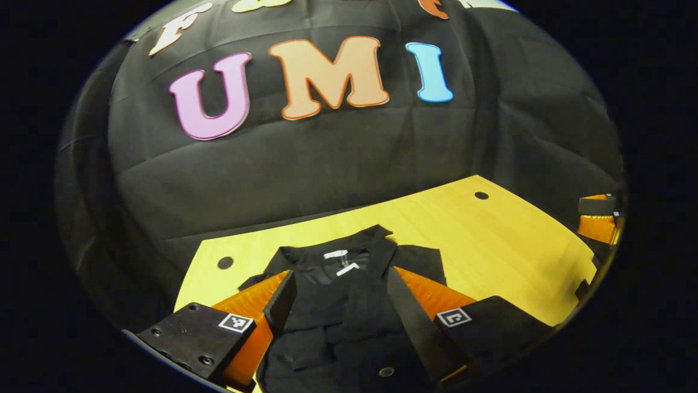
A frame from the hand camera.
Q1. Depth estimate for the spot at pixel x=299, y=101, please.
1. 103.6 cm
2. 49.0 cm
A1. 2

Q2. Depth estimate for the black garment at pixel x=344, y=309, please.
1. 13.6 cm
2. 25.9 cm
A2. 2

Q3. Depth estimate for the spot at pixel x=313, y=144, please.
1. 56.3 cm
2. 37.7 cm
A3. 1

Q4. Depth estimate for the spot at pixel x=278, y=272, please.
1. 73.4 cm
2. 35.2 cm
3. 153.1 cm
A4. 2

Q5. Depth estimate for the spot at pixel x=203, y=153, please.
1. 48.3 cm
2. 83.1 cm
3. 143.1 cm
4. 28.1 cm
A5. 1

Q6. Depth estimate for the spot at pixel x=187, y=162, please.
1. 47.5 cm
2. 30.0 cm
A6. 1

